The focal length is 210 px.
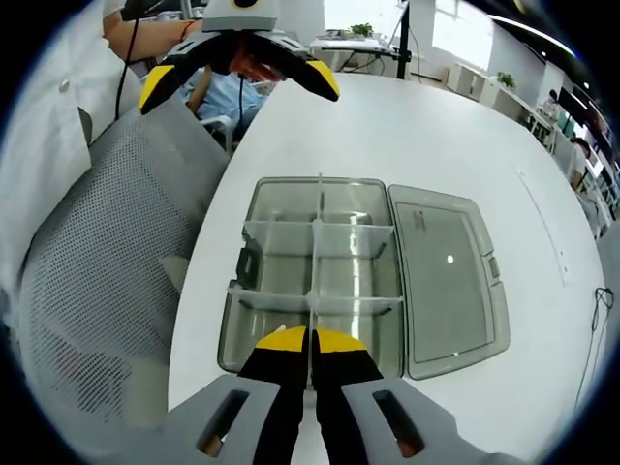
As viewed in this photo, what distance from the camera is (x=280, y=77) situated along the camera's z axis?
0.557ft

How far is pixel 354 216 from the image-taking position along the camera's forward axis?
20.5cm

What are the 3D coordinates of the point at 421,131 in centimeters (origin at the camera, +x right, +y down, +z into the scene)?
(20.9, -19.8, 30.6)

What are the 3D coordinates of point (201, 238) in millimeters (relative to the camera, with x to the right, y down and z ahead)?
(-123, 2, 206)

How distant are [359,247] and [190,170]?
233 mm

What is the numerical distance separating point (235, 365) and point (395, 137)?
1.190 ft

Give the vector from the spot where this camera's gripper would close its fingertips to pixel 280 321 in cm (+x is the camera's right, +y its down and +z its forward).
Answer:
(-2.9, 0.8, 3.3)

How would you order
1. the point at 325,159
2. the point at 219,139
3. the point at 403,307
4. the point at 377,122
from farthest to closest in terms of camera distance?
the point at 219,139
the point at 377,122
the point at 325,159
the point at 403,307

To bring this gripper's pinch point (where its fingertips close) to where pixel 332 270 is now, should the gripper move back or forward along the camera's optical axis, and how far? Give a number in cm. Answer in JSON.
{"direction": "forward", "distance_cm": 5.4}

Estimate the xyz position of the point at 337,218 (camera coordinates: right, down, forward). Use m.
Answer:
(0.027, -0.019, 0.208)

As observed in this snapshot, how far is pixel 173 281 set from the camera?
0.201m

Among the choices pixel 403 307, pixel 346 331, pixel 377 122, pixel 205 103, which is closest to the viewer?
pixel 403 307

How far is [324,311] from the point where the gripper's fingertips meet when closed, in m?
0.024

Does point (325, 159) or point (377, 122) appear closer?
point (325, 159)

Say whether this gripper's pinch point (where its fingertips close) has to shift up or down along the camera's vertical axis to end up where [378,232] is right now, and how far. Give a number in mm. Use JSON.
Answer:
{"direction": "up", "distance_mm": 65}

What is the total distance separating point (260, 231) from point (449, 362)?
7.02 inches

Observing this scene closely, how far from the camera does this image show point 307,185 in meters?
0.181

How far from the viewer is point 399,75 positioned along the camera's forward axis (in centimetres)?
62.6

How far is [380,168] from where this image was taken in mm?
249

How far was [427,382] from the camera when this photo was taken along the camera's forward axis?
119 mm

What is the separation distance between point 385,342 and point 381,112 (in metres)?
0.402

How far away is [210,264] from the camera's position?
0.620 feet

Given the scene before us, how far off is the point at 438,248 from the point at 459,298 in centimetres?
4.9

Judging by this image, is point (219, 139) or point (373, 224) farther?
point (219, 139)

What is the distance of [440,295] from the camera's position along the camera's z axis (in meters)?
0.136

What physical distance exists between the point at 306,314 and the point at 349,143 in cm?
24.4
